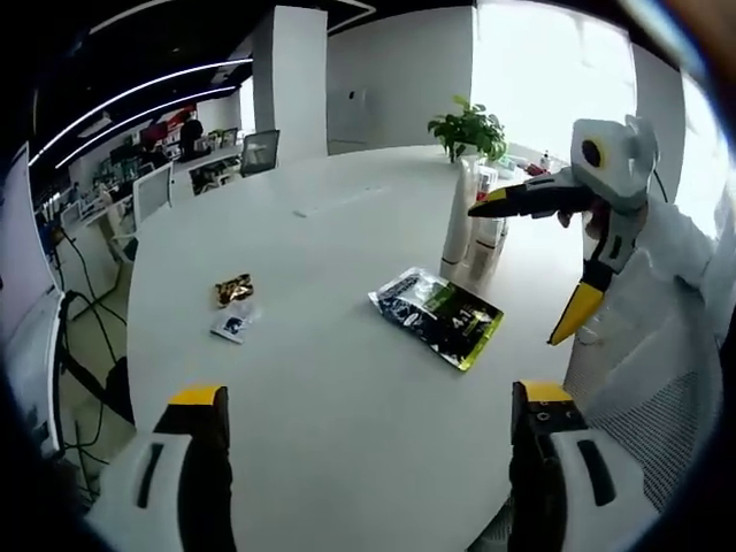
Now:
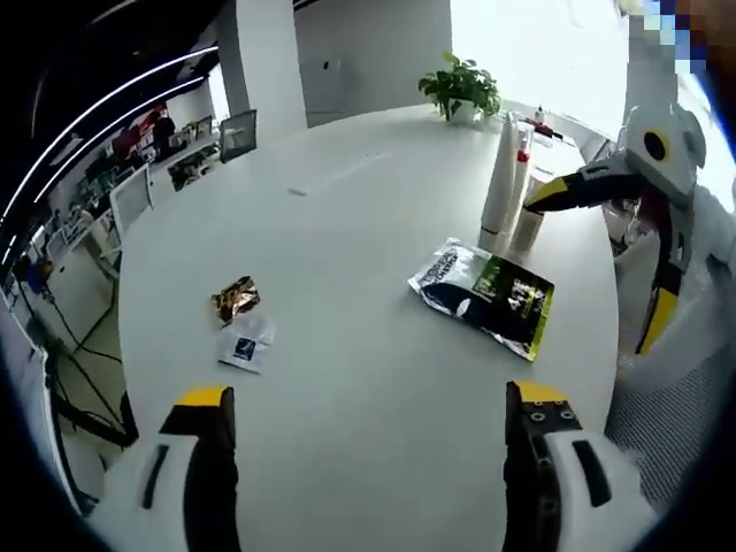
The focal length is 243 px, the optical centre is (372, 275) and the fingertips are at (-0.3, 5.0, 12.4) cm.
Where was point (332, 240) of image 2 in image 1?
[320, 257]
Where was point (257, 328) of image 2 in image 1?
[247, 311]
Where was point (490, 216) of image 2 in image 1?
[450, 248]
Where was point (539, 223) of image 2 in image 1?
[495, 256]
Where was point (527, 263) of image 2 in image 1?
[481, 292]
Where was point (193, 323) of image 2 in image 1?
[196, 302]
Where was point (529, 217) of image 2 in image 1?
[482, 250]
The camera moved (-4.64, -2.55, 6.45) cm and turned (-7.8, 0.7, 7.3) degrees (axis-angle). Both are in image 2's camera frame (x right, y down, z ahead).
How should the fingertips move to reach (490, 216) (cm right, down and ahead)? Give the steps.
Same point in image 1: (450, 248)
Lens distortion: too large to triangulate
Estimated depth ≈ 26.4 cm
Right of the camera ≈ 14.3 cm
Down from the camera ≈ -7.2 cm
Offset = (right, down, depth) − fingertips = (14.3, -7.2, 26.4) − (-0.3, 5.0, 12.4) = (14.6, -12.2, 14.0) cm
Between the fingers? no
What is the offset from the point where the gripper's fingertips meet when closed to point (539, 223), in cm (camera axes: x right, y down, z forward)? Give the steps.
Same point in image 1: (495, 256)
Lens distortion: too large to triangulate
Estimated depth ≈ 22.9 cm
Right of the camera ≈ 19.5 cm
Down from the camera ≈ -6.1 cm
Offset = (right, down, depth) − fingertips = (19.5, -6.1, 22.9) − (-0.3, 5.0, 12.4) = (19.8, -11.1, 10.5) cm
Between the fingers? no
